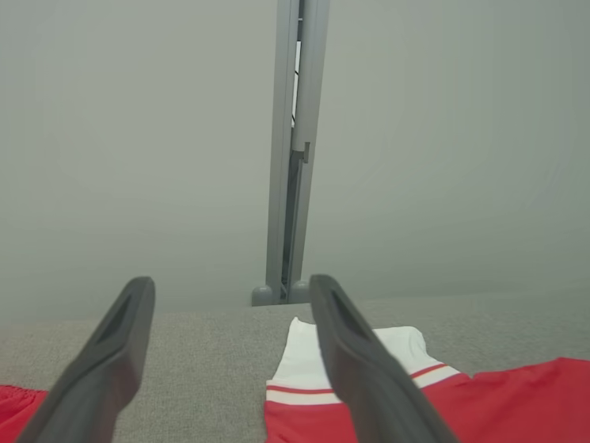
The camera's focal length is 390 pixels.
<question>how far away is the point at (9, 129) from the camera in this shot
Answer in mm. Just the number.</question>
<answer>554</answer>
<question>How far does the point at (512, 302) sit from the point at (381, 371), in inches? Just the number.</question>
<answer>19.8</answer>
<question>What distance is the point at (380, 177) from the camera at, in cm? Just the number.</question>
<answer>72.7</answer>
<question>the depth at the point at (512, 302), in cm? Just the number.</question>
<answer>50.7</answer>
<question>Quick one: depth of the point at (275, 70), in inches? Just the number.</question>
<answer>24.4</answer>
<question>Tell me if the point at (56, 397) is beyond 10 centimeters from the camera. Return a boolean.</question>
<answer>false</answer>
